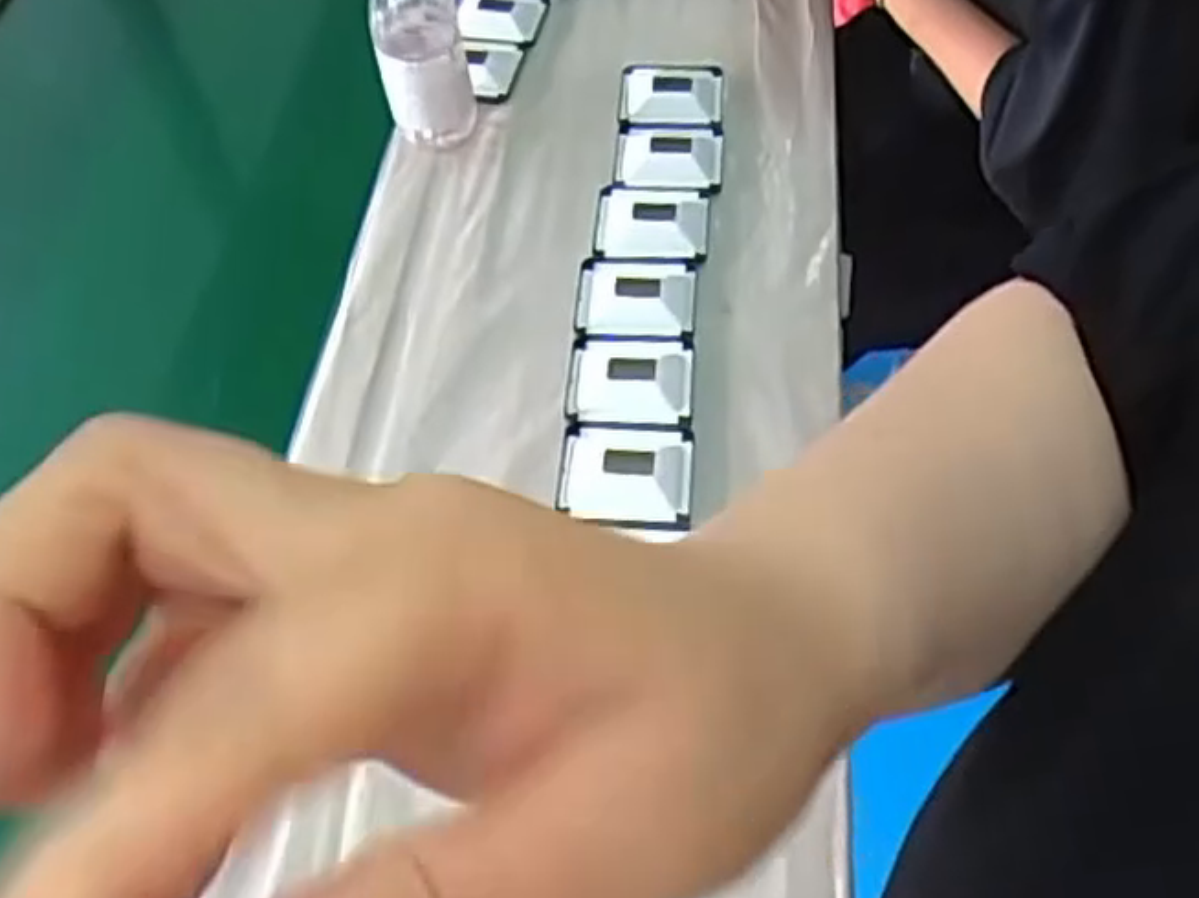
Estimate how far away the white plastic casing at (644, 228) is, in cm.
86.1
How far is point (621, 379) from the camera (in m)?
0.771
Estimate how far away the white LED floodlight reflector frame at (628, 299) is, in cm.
82.1
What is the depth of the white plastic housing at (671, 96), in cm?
94.2
